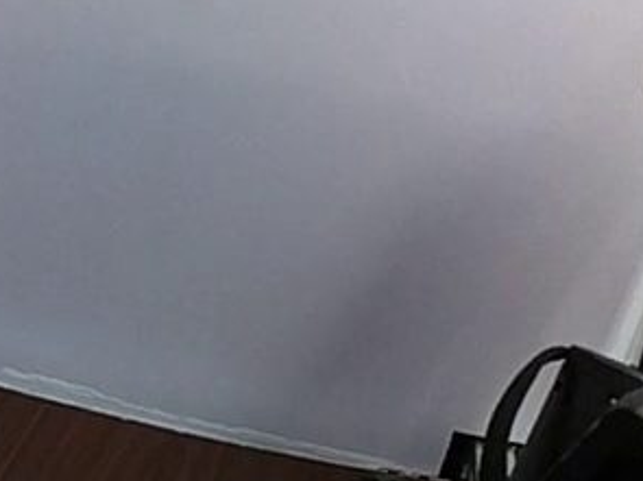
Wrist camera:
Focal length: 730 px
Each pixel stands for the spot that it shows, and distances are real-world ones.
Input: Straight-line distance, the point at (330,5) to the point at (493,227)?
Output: It comes to 0.23 m.
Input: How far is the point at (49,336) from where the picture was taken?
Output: It's roughly 0.69 m from the lens.
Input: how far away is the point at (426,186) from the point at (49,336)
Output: The distance is about 0.40 m.
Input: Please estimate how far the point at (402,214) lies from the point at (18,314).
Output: They're about 0.39 m apart.
